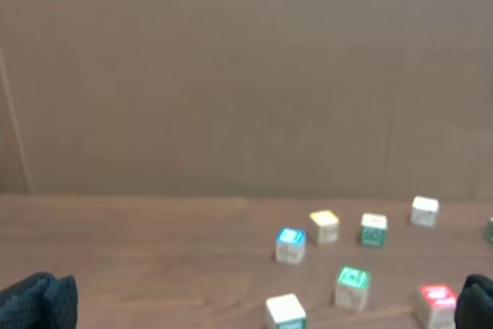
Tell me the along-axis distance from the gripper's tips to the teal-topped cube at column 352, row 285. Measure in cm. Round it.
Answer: About 23 cm
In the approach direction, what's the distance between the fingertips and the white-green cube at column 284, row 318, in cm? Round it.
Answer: About 19 cm
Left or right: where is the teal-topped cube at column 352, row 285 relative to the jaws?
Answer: Right
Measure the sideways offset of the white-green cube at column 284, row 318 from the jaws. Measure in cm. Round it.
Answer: 3 cm right
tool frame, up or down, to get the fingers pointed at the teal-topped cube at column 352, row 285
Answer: Down
